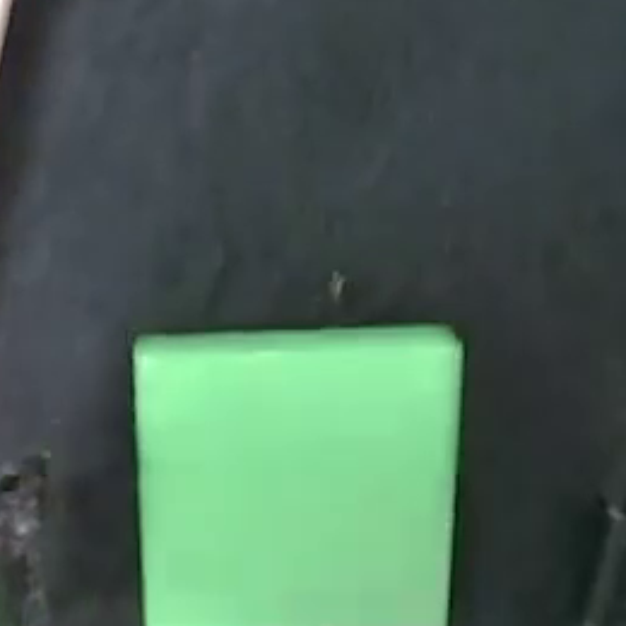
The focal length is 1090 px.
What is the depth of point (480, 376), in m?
0.13
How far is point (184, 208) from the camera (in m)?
0.12
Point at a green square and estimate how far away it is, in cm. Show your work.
Location: (299, 480)
Edge pixels: (139, 489), (456, 477)
Apparent size = √((456 - 139)² + (489 - 477)²) = 317 px
Physical size ≈ 3.6 cm
Distance = focal length × physical size / apparent size = 1090 × 3.6 / 317 = 12.4 cm
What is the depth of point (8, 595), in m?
0.11
